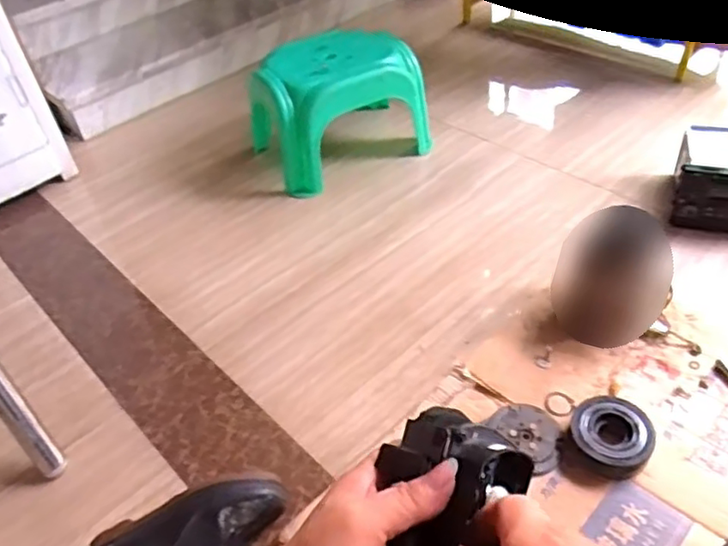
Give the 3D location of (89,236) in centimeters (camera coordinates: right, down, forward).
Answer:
(-61.1, -8.1, 141.8)

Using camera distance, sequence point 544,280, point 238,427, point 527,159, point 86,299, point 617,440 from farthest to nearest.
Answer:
point 527,159 → point 86,299 → point 544,280 → point 238,427 → point 617,440

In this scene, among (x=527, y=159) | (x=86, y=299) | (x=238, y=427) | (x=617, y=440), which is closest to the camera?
(x=617, y=440)

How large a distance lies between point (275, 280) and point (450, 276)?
329 mm

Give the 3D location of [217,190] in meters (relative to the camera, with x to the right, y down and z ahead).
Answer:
(-0.339, -0.192, 1.475)

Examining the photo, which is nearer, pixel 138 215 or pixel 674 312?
pixel 674 312

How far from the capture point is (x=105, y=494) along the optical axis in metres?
0.894

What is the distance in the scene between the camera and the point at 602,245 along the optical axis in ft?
3.015

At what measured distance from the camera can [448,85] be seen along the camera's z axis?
6.120 feet

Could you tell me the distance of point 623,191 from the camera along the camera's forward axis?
1.305m

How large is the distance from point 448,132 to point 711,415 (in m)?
0.929

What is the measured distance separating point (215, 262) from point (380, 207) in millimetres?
363

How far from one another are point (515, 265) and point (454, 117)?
0.627m

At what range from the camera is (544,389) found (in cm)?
93.5

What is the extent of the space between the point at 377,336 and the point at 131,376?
0.413 meters

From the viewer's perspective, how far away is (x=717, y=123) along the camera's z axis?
1455 millimetres

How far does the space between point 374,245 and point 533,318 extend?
13.95 inches

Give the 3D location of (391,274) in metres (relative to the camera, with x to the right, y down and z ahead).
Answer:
(0.050, 0.002, 1.175)

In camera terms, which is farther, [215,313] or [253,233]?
[253,233]

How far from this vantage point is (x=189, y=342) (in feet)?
3.611

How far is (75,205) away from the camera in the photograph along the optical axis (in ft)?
4.989

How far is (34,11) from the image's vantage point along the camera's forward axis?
188.3 centimetres

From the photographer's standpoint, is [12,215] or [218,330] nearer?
[218,330]
